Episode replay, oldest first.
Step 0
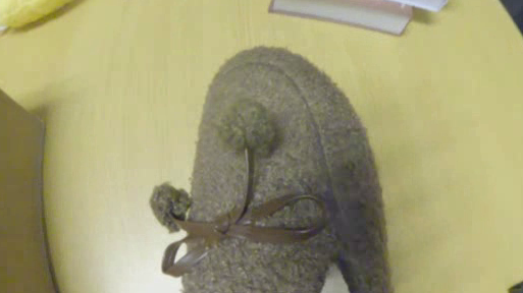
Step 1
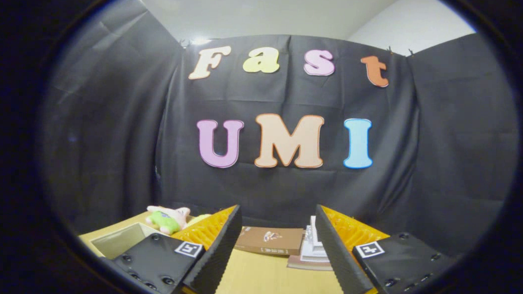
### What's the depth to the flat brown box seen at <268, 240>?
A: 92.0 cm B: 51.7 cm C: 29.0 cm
B

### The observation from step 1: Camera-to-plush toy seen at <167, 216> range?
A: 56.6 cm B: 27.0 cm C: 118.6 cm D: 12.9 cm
A

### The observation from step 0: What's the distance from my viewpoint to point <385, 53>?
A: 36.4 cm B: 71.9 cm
A

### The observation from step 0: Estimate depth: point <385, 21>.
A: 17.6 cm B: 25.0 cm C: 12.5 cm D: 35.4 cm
D

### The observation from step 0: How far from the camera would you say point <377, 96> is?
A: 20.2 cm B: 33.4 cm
B

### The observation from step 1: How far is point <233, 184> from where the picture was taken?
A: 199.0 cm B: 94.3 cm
B

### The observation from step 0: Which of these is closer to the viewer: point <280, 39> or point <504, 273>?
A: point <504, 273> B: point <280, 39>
A

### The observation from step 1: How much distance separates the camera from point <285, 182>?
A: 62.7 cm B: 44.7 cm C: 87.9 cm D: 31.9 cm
C

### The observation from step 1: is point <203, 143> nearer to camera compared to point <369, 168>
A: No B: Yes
A

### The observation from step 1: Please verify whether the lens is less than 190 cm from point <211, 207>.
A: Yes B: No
A

